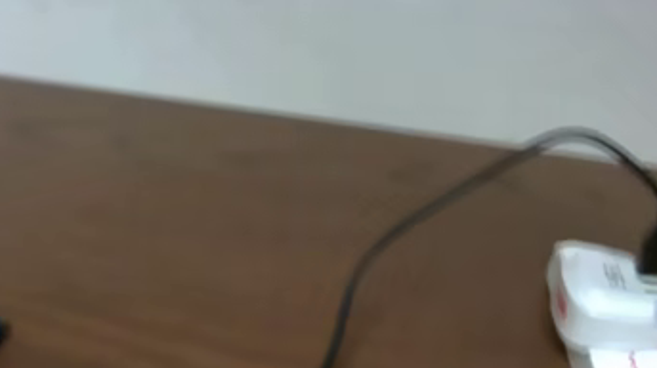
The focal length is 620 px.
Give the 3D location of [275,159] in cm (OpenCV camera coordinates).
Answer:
(-4.4, -2.1, 53.6)

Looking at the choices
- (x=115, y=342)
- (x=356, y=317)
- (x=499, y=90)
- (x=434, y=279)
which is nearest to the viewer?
(x=115, y=342)

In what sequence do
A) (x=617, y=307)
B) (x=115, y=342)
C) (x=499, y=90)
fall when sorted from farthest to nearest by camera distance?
1. (x=499, y=90)
2. (x=115, y=342)
3. (x=617, y=307)

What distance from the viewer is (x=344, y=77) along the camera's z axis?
60.2 centimetres

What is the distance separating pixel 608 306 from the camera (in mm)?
307

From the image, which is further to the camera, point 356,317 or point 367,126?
point 367,126

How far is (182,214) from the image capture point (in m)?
0.451

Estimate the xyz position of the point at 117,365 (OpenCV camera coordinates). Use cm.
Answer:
(-11.0, 9.5, 32.1)

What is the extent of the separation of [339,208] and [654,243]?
0.224m

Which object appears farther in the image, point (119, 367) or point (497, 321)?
point (497, 321)

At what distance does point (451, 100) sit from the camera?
0.597 meters

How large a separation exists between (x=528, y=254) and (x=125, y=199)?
0.296 meters

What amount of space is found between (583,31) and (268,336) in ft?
1.301

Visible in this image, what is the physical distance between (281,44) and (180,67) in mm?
105

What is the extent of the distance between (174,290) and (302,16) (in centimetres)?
30.7

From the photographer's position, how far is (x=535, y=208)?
1.595 feet

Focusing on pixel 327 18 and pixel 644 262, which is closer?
pixel 644 262

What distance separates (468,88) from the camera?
58.9cm

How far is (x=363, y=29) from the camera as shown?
0.578 m

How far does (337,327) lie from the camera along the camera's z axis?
1.162ft

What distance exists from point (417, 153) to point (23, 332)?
1.153ft

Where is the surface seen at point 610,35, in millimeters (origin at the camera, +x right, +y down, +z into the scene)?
(249, -131, 547)

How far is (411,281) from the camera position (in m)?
0.395
